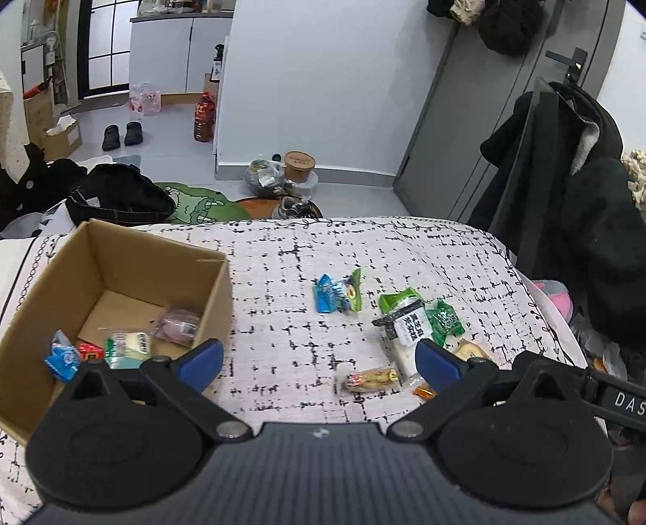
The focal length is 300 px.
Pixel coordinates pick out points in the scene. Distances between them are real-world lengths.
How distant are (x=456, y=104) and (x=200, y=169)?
1.213 metres

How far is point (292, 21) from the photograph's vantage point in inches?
34.34

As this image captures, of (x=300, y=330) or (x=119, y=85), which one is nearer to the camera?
(x=300, y=330)

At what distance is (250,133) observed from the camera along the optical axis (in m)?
1.213

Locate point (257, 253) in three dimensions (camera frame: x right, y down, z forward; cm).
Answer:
(-7.9, -2.0, 37.3)

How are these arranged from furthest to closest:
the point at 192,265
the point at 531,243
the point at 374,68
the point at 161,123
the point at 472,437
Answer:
the point at 161,123 → the point at 374,68 → the point at 531,243 → the point at 192,265 → the point at 472,437

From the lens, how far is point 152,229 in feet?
1.179

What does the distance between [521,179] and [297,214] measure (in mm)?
735

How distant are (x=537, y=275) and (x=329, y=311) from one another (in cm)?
36.1

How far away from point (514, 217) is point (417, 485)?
0.574 m

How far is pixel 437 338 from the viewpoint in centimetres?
31.0

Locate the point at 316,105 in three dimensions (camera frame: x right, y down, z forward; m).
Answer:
(-0.015, -0.719, 1.175)

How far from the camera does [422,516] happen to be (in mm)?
35

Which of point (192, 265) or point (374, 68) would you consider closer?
point (192, 265)

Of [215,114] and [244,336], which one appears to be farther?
[215,114]

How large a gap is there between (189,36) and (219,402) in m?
2.388

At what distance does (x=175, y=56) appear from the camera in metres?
1.617

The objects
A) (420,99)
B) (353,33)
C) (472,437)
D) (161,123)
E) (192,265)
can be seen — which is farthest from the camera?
(161,123)

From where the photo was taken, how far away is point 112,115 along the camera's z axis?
5.393 ft

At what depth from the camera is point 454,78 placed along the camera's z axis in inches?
40.57

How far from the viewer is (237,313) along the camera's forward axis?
1.031 feet

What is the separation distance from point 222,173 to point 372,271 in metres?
1.119

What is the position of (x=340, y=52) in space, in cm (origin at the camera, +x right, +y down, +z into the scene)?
(8.4, -89.7, 100.5)
